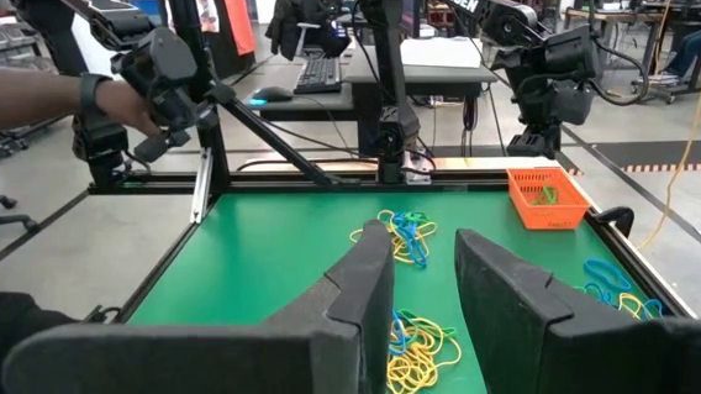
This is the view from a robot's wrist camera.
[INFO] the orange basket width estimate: 0.13 meters
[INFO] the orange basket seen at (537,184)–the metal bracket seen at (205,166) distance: 0.66 meters
